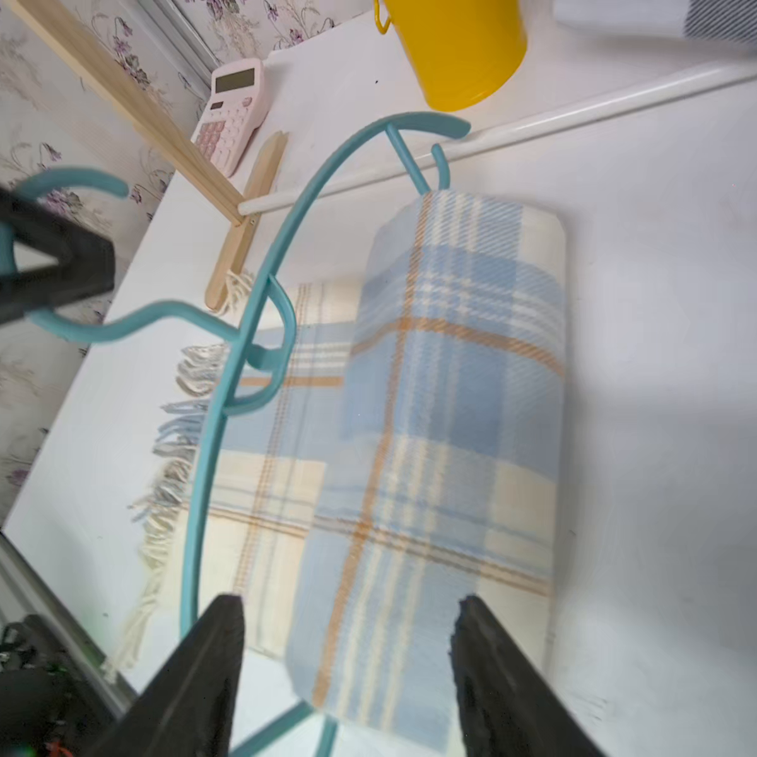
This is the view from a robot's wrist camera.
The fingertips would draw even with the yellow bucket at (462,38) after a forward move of 33.4 centimetres.
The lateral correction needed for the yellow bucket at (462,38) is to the right.
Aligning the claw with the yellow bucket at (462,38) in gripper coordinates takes 9.1 centimetres right and 15.9 centimetres up.
